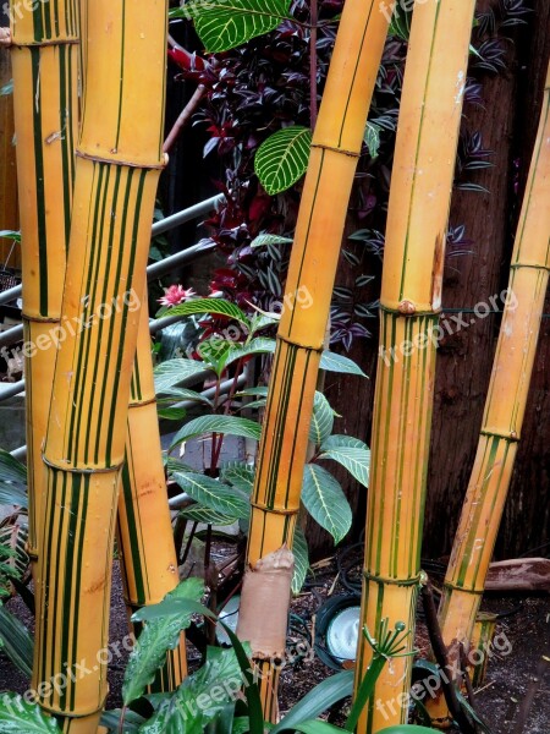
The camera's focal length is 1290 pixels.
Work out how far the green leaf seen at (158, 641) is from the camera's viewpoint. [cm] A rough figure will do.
224 cm
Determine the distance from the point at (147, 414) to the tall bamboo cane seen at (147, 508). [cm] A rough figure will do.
17 cm
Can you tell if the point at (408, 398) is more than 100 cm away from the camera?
Yes
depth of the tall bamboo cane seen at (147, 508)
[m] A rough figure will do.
2.31 m
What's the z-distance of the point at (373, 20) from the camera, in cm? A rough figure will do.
222 cm
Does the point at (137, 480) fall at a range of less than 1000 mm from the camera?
No
